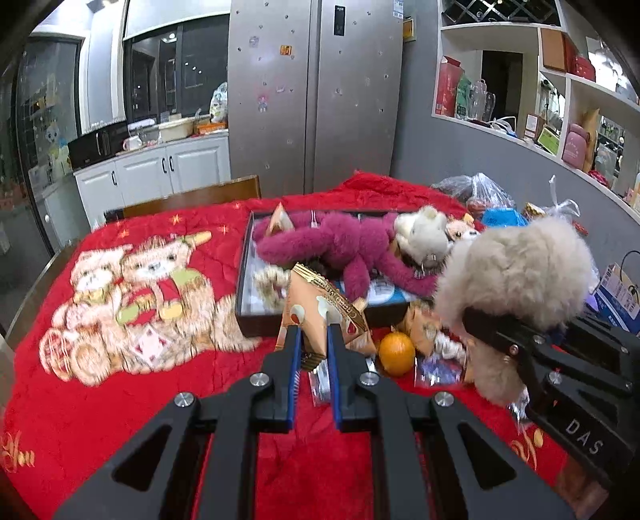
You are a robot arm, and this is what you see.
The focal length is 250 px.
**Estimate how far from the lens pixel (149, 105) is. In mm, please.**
1353 millimetres

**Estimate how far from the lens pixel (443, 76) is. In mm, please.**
745 millimetres

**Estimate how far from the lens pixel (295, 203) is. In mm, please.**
483 millimetres

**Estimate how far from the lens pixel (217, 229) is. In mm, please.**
401 millimetres

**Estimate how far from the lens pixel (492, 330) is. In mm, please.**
90 millimetres

